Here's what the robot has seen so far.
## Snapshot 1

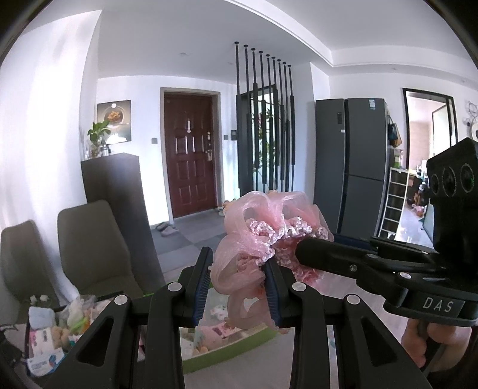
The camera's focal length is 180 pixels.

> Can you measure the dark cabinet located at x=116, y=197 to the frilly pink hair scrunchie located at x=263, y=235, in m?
1.12
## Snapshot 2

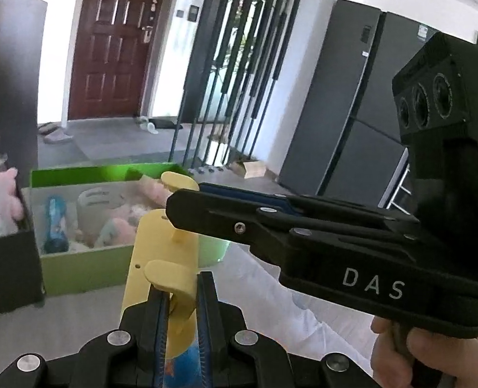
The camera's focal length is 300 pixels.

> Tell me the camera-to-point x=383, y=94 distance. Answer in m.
1.84
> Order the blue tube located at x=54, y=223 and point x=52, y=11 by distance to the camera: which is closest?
blue tube located at x=54, y=223
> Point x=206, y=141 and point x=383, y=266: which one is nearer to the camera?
point x=383, y=266
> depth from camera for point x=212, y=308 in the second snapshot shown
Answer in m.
0.10
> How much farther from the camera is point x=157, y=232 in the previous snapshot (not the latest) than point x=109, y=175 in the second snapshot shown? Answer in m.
1.99
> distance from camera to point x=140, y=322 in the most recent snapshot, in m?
0.09
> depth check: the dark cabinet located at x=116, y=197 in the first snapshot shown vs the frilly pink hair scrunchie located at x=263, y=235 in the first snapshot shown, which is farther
dark cabinet
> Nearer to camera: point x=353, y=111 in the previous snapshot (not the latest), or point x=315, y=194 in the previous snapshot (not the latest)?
point x=353, y=111 in the previous snapshot (not the latest)
